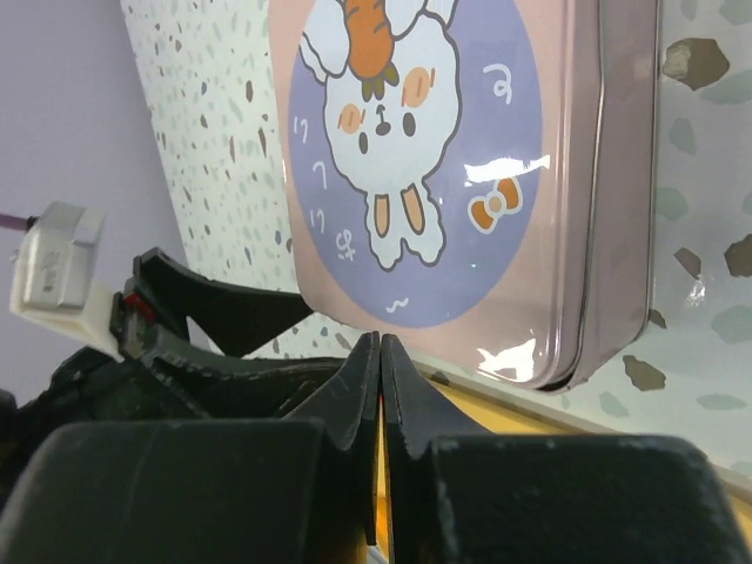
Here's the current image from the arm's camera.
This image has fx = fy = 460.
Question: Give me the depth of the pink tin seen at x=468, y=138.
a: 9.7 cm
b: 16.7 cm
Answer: b

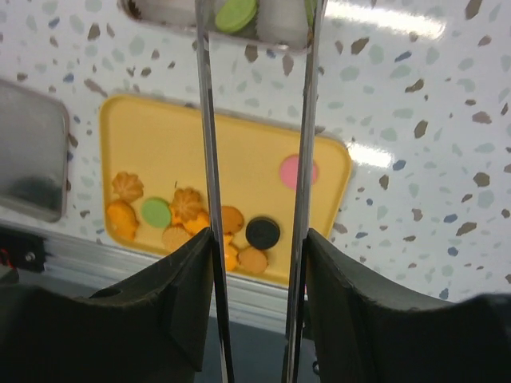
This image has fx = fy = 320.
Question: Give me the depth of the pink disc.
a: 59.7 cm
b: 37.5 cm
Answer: b

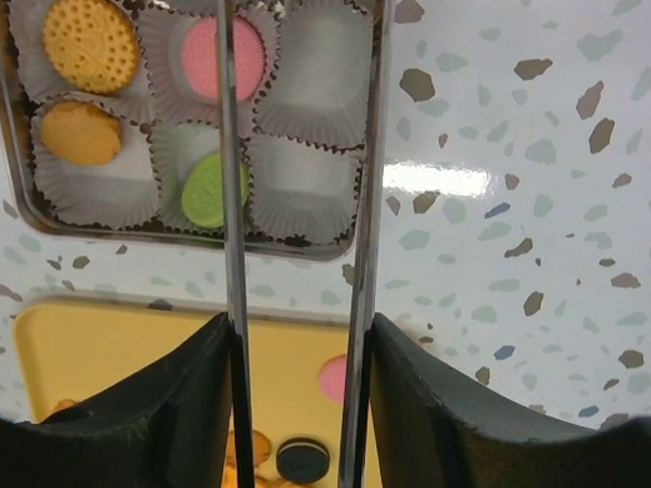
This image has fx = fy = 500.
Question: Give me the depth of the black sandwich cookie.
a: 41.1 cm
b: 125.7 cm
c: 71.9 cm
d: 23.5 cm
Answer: a

